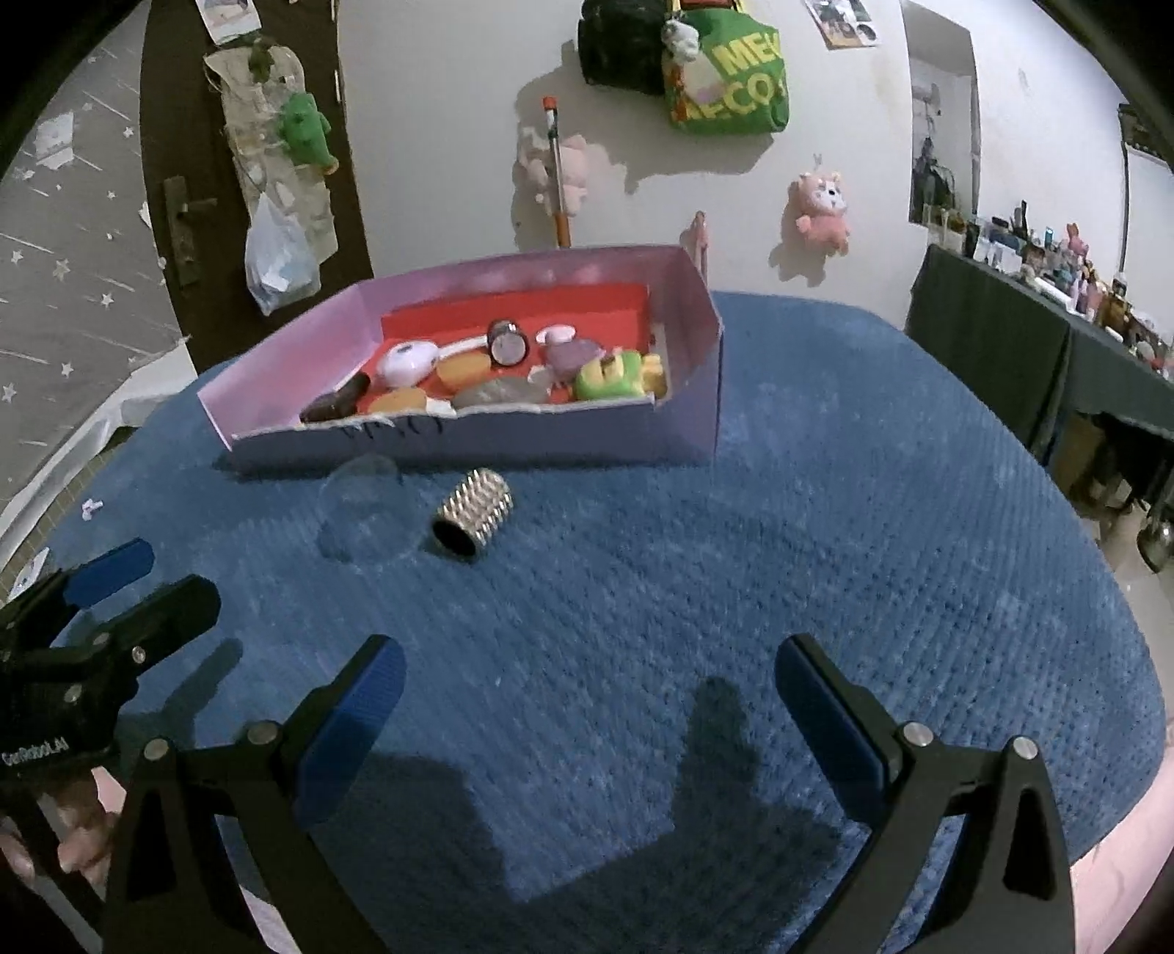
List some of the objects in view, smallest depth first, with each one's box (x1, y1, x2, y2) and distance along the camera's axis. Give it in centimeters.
1. metallic mesh cylinder: [432, 468, 513, 559]; 16.3 cm
2. clear plastic cup: [317, 454, 427, 565]; 19.4 cm
3. yellow green toy: [573, 349, 665, 401]; 21.8 cm
4. pink cardboard box: [199, 246, 723, 472]; 25.7 cm
5. dark brown object: [299, 371, 371, 423]; 26.1 cm
6. white oval object: [376, 341, 440, 390]; 29.4 cm
7. white oval object: [535, 324, 577, 346]; 30.9 cm
8. white plastic bag: [244, 193, 321, 316]; 73.7 cm
9. pink plush toy: [795, 172, 850, 255]; 93.0 cm
10. pink plush toy: [518, 130, 589, 216]; 95.4 cm

